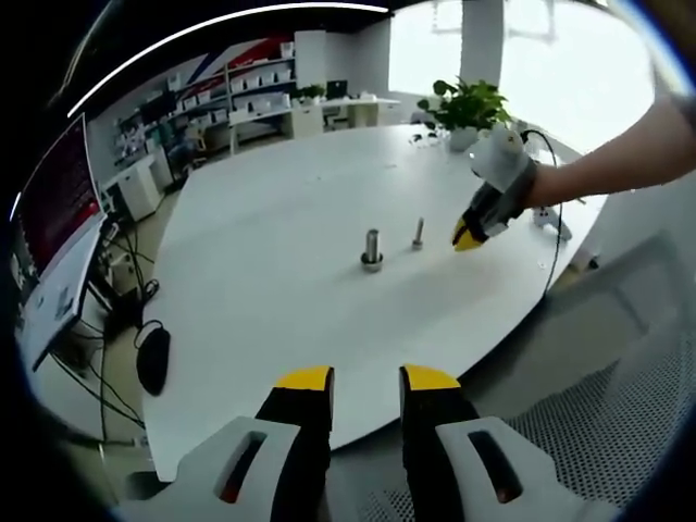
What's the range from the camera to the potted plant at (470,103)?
The potted plant at (470,103) sits about 700 millimeters away.
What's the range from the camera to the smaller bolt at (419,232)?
The smaller bolt at (419,232) sits about 396 millimeters away.
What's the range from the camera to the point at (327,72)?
The point at (327,72) sits about 3938 millimeters away.
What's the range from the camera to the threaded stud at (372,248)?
The threaded stud at (372,248) sits about 343 millimeters away.
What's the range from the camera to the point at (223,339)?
The point at (223,339) sits about 277 millimeters away.
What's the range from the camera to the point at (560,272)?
The point at (560,272) sits about 362 millimeters away.
